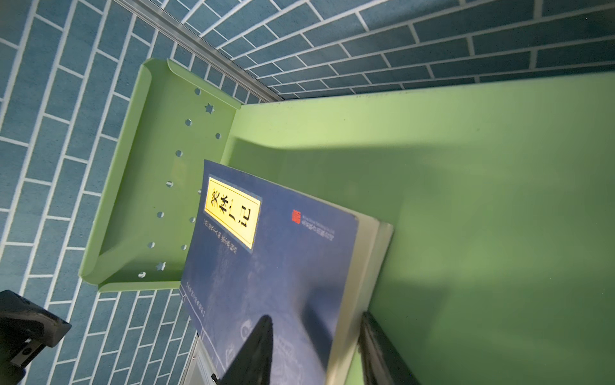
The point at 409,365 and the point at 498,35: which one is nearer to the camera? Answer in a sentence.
The nearer one is the point at 409,365.
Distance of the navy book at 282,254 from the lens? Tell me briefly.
Looks like 111 millimetres.
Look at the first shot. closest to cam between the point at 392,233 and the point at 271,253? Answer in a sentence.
The closer one is the point at 392,233.
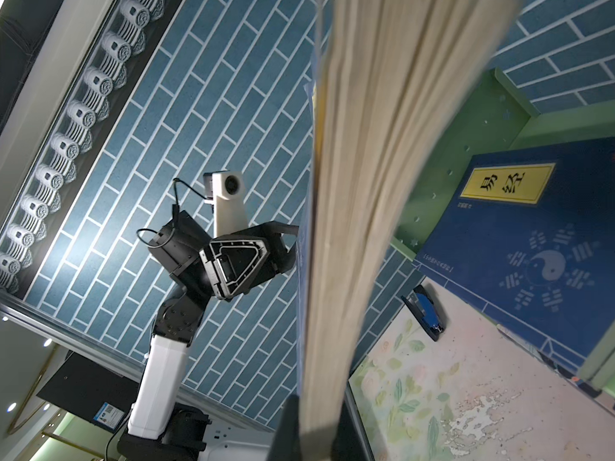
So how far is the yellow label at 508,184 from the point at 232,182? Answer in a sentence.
My estimate is 283 millimetres.
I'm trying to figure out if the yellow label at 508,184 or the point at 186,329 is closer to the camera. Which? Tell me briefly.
The yellow label at 508,184, it seems.
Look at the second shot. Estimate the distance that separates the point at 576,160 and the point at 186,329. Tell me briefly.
Somewhere around 439 millimetres.
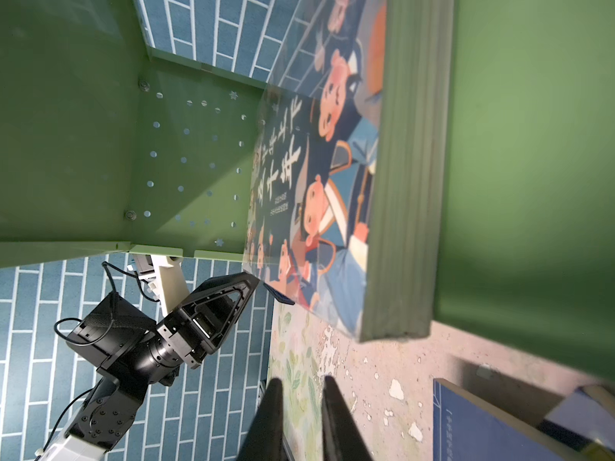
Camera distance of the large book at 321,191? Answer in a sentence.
It's roughly 109 millimetres from the lens.
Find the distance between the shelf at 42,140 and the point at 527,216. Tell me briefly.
Roughly 192 millimetres in a straight line.
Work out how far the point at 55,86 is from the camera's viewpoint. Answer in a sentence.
The depth is 129 millimetres.
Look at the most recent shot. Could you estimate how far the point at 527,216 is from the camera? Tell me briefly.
Approximately 64 millimetres.
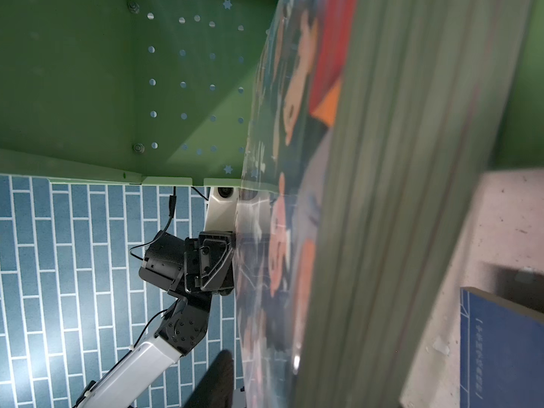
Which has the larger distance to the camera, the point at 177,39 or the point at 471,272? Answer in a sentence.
The point at 177,39 is farther.
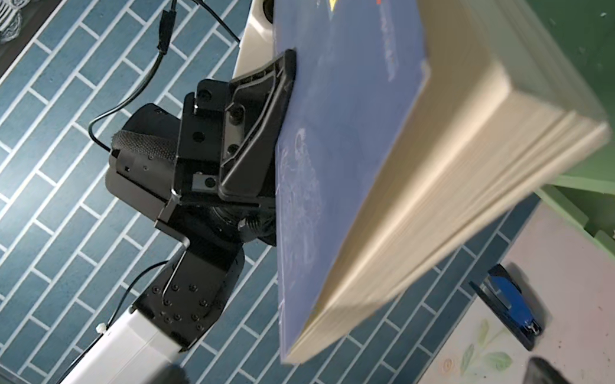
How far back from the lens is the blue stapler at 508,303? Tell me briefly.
Close to 576 millimetres.
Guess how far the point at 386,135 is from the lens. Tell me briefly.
About 70 millimetres from the camera.
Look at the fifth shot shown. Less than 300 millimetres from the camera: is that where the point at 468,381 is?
no
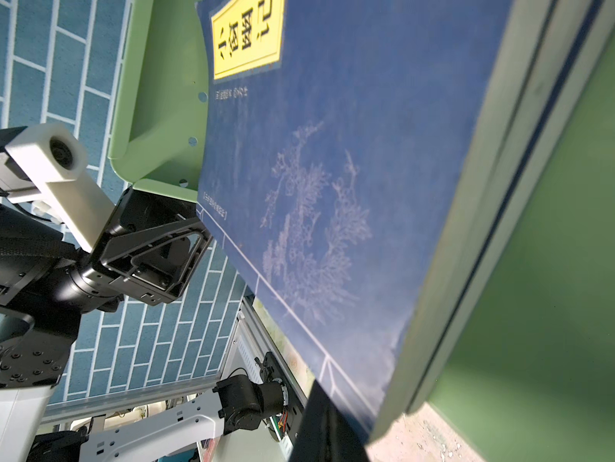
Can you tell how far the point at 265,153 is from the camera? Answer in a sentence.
The depth is 110 millimetres.
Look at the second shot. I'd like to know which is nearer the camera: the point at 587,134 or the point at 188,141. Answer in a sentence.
The point at 587,134 is closer to the camera.
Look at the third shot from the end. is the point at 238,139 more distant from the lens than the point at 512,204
yes
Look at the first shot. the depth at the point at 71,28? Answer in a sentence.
I'd estimate 423 millimetres.
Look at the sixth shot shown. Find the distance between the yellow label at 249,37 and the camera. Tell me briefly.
122 millimetres, roughly.
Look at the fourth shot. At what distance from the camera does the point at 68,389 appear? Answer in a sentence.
It's roughly 703 millimetres from the lens.
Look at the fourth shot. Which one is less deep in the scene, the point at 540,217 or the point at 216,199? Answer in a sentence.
The point at 540,217 is closest.
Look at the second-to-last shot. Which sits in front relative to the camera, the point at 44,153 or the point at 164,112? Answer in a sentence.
It's the point at 164,112.
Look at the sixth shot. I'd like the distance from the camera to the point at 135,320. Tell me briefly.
Around 668 millimetres.
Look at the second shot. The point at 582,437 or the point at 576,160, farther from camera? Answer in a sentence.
That would be the point at 582,437.
